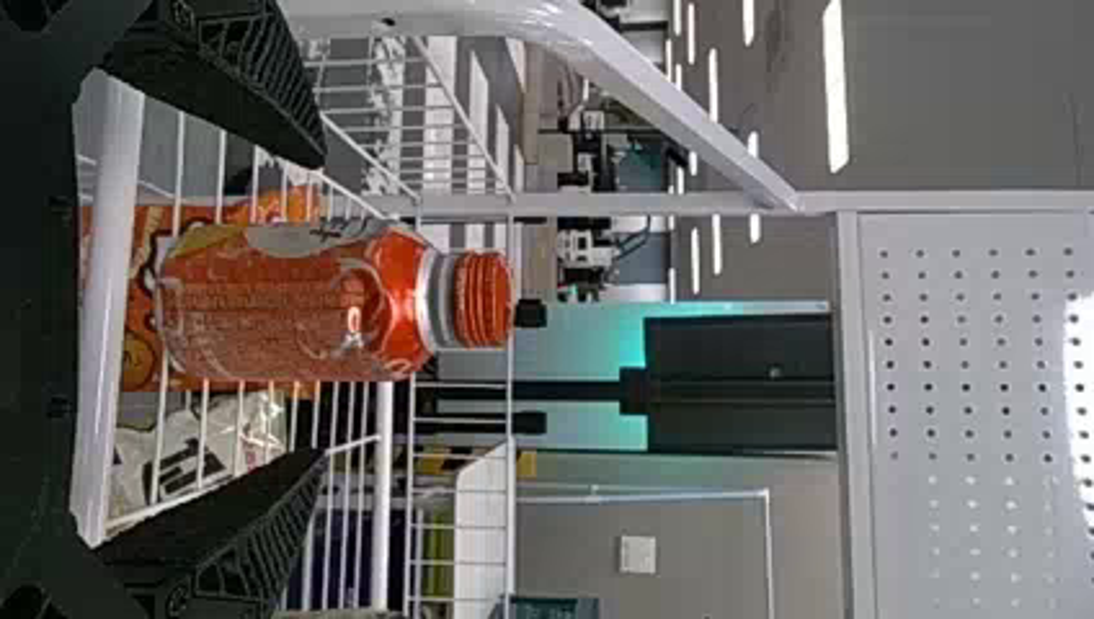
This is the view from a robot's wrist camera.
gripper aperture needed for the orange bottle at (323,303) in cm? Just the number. 6.0
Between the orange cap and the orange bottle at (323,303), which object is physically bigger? orange bottle
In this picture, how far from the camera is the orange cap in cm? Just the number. 21.0
